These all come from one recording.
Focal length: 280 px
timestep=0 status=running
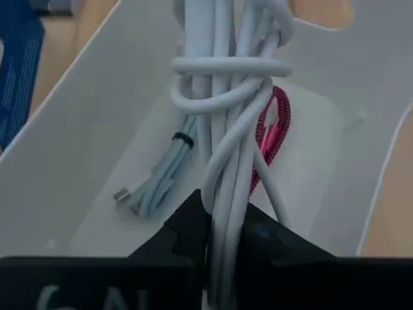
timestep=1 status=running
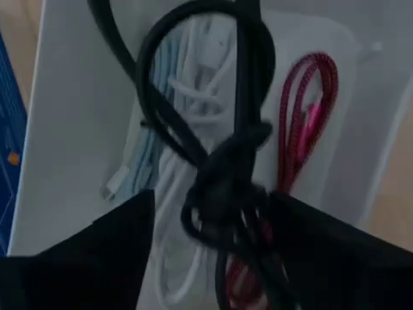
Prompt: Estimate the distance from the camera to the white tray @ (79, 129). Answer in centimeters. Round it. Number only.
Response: 14

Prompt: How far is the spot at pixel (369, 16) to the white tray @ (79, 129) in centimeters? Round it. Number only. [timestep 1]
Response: 17

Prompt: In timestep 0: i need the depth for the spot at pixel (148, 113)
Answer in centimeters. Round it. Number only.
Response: 19

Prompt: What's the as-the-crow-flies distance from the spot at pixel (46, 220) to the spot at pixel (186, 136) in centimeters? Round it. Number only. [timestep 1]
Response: 8

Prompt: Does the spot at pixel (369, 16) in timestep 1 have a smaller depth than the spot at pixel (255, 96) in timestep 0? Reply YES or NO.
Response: NO

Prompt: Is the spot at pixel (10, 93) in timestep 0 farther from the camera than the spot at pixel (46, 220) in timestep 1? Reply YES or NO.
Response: YES

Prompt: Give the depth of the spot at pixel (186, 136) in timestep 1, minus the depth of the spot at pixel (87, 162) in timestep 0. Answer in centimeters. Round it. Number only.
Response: -3

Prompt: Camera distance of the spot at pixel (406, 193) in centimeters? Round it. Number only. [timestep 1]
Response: 16

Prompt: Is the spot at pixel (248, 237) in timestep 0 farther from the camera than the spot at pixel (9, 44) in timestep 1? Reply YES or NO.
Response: NO

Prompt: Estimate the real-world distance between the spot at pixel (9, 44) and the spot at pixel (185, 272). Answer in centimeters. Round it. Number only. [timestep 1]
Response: 20

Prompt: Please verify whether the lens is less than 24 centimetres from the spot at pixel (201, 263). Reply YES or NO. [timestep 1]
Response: YES

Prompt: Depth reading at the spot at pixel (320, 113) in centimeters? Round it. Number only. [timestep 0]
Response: 19

